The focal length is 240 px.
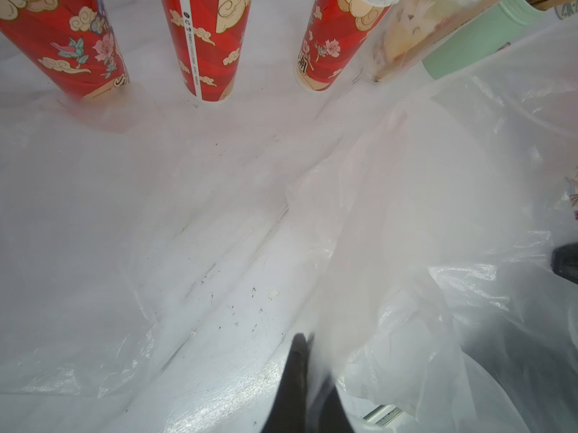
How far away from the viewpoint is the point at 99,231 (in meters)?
0.267

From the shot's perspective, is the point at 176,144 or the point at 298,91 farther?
the point at 298,91

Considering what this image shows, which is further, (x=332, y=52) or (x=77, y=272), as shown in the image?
(x=332, y=52)

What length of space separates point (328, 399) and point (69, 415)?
0.300 m

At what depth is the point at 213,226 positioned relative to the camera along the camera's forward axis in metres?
0.299

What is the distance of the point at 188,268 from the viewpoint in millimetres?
285

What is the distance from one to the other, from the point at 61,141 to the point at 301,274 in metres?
0.295

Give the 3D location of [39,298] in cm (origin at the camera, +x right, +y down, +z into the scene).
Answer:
(-23.1, 7.2, 24.7)

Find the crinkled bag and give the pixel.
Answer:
[414,224]

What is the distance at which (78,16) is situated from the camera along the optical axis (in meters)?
0.183

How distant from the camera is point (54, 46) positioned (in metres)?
0.193

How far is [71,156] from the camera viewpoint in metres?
0.271

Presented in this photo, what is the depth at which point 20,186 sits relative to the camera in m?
0.256

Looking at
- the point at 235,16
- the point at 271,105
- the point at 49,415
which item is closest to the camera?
the point at 235,16

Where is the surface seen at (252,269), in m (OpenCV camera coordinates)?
(-0.044, 0.060, 0.303)

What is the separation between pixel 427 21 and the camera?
0.938 ft

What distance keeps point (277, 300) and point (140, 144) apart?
9.24 inches

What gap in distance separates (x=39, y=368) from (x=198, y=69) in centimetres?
30.1
